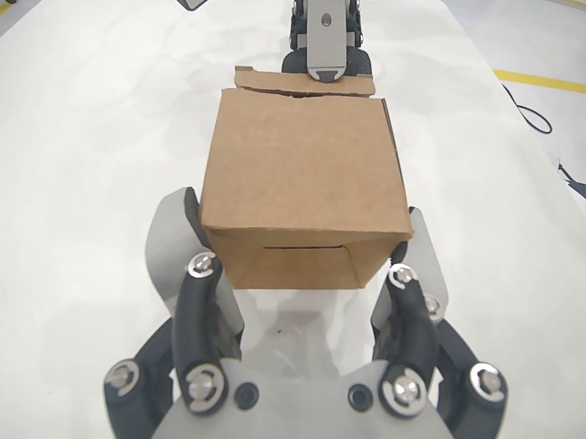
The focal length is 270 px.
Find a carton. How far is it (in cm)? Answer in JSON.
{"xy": [304, 159], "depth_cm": 10.7}
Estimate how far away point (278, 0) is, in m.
0.360
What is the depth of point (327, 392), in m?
0.058
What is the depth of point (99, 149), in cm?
20.0
